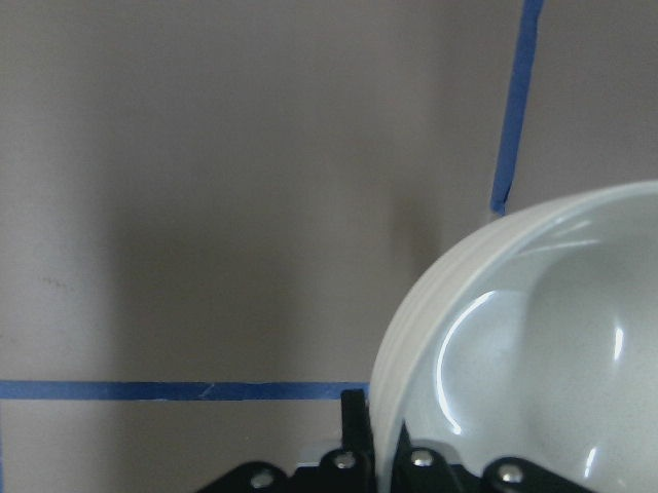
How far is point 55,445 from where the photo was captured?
0.237 m

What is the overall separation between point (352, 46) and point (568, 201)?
0.117 meters

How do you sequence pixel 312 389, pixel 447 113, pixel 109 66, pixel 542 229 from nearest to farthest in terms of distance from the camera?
pixel 542 229
pixel 109 66
pixel 447 113
pixel 312 389

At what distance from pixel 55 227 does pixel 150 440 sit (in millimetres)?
115

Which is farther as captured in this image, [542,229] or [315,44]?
[315,44]

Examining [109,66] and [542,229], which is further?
[109,66]

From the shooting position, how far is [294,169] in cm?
22.2

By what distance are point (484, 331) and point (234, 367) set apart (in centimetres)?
12.2

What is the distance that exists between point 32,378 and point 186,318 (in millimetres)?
79

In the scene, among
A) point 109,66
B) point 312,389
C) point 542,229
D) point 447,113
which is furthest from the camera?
point 312,389

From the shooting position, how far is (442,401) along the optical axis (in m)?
0.212

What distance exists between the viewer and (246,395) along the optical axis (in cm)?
24.4

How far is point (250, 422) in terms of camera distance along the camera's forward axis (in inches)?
9.73

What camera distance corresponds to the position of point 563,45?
0.736ft

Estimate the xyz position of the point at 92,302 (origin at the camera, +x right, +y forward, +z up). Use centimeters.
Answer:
(-11.3, 22.5, -2.5)

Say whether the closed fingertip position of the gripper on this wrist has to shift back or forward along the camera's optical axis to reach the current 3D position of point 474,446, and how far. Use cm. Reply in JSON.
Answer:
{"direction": "forward", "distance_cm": 5.1}

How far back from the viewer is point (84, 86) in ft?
0.671

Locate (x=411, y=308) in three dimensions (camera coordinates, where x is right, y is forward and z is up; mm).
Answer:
(25, 151, -19)

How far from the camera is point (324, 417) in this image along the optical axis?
25.1 cm

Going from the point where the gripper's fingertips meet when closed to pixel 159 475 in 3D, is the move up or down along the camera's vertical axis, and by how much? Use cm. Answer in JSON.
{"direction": "down", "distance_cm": 6.1}

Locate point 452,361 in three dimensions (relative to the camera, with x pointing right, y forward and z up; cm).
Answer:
(5.4, 21.4, -5.1)

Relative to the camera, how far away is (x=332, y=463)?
112mm

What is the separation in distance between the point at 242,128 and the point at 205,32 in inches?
1.68

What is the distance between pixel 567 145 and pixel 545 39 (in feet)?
0.168

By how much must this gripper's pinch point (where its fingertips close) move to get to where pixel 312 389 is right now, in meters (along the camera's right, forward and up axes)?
(-0.023, 0.087, -0.016)

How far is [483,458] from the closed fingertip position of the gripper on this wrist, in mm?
82
